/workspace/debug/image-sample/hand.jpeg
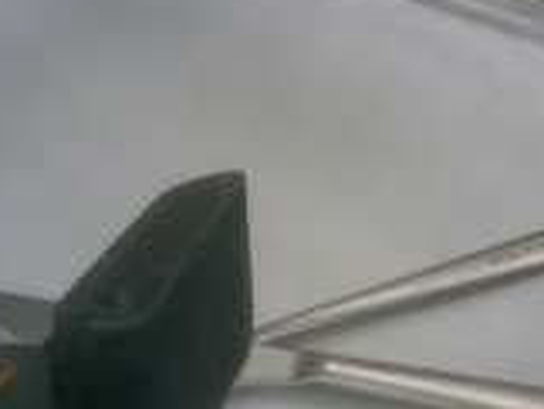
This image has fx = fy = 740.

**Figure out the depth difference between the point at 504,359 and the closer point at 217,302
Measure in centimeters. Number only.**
10.9

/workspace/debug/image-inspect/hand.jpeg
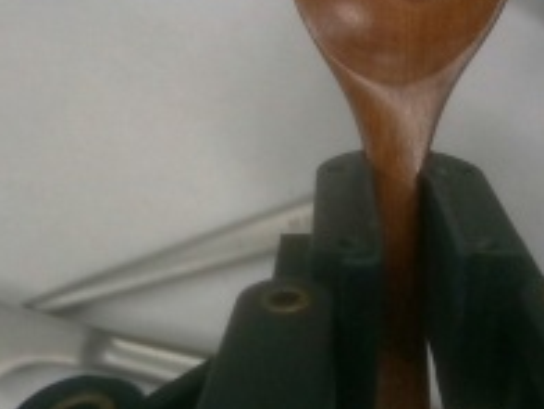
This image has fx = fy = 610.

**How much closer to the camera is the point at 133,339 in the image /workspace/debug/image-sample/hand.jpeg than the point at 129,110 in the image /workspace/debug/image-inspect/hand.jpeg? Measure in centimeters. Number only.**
12.7

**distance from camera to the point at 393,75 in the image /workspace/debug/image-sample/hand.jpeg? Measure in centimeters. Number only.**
28.0

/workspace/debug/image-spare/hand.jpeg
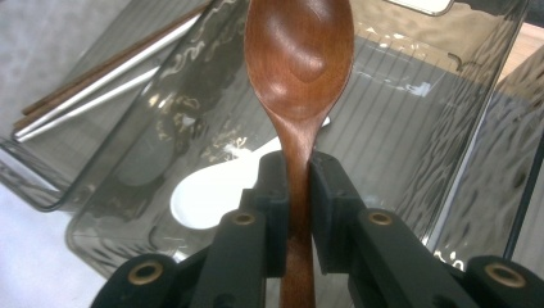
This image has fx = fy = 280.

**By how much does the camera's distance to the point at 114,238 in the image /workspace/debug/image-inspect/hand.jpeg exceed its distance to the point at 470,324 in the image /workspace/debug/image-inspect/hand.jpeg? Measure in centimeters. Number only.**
11.6

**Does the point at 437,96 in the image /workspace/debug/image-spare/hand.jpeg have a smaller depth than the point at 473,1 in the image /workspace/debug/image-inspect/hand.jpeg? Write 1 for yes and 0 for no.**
0

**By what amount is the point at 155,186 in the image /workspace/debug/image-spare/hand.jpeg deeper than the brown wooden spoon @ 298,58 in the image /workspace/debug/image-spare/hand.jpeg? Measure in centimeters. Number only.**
12.9

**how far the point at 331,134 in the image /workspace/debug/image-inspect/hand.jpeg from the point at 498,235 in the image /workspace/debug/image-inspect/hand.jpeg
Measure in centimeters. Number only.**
10.8

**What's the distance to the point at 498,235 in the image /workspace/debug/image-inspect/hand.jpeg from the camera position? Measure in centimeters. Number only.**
7.1

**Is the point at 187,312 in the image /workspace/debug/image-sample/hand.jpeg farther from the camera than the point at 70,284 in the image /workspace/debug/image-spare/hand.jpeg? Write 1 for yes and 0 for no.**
0

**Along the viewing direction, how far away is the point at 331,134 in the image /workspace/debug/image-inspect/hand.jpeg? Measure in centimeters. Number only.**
17.6

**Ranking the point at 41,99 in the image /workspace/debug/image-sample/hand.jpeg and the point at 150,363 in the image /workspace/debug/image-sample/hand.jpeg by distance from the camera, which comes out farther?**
point at 41,99 in the image /workspace/debug/image-sample/hand.jpeg

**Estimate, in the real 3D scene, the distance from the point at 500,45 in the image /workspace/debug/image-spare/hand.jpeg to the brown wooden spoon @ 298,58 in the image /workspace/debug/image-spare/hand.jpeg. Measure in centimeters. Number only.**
15.2

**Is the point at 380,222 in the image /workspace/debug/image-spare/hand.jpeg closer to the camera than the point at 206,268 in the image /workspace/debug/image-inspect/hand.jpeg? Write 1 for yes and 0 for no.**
1

